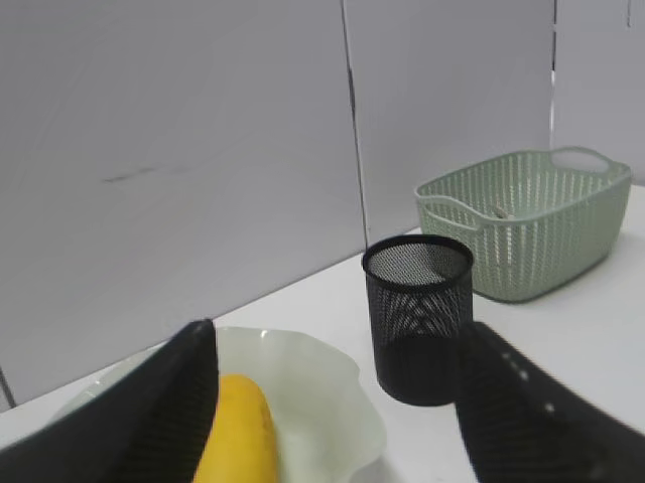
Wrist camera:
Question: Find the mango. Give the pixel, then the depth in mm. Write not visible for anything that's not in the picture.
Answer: (237, 433), 292 millimeters

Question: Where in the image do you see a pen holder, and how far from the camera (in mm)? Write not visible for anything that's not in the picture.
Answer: (415, 318), 340 millimeters

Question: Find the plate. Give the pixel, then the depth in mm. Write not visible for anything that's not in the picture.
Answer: (329, 387), 333 millimeters

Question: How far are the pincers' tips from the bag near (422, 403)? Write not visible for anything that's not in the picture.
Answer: not visible

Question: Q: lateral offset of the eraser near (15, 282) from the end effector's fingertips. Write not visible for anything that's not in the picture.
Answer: not visible

